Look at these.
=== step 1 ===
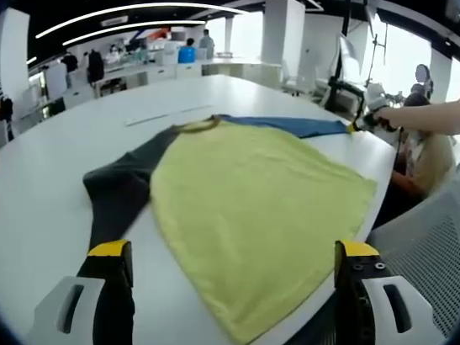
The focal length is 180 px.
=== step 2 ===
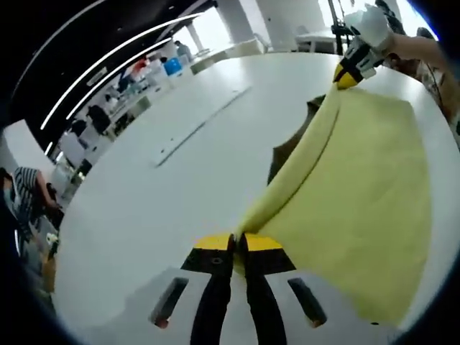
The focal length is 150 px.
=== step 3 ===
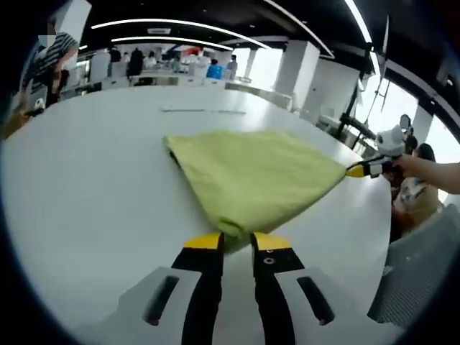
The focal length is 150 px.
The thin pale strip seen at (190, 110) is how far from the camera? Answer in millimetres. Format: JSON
{"estimate_mm": 414}
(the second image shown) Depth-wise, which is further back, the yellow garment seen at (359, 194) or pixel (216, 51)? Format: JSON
{"estimate": "pixel (216, 51)"}
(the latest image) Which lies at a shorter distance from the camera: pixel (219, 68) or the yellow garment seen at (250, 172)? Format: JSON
{"estimate": "yellow garment seen at (250, 172)"}
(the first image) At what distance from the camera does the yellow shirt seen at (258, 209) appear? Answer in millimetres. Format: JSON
{"estimate_mm": 243}
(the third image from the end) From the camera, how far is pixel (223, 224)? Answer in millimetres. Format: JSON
{"estimate_mm": 223}
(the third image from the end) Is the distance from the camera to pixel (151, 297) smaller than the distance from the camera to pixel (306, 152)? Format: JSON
{"estimate": true}
